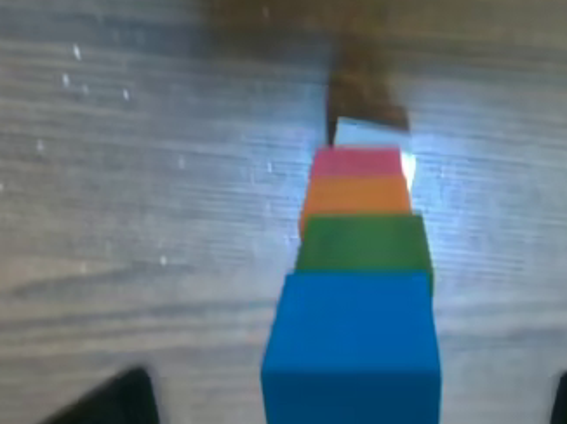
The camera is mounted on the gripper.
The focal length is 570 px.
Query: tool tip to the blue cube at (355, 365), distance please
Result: 1.9 centimeters
